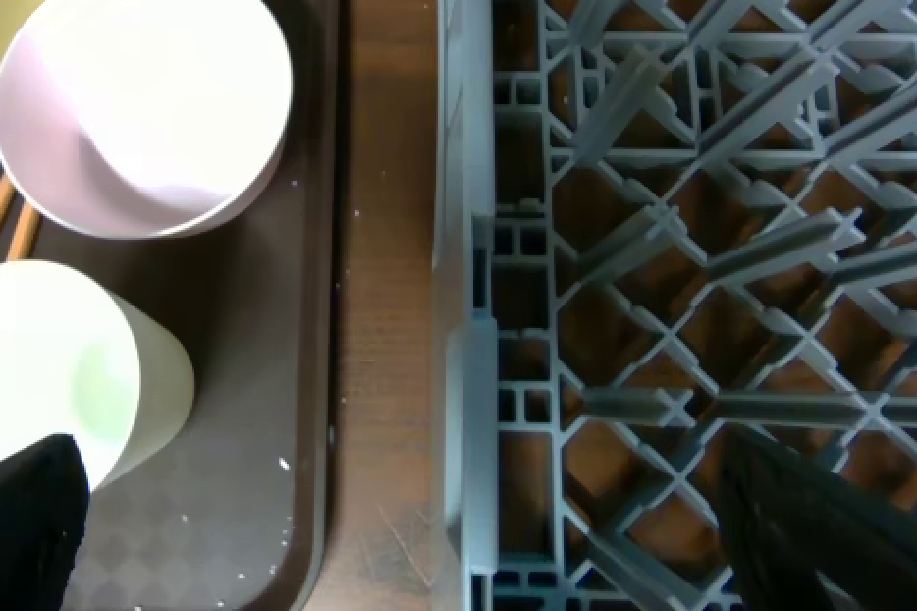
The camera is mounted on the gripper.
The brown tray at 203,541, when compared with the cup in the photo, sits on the right.
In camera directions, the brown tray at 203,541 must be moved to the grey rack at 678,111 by 200 millimetres to the right, 177 millimetres up and 20 millimetres forward.
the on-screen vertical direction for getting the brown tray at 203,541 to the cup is up
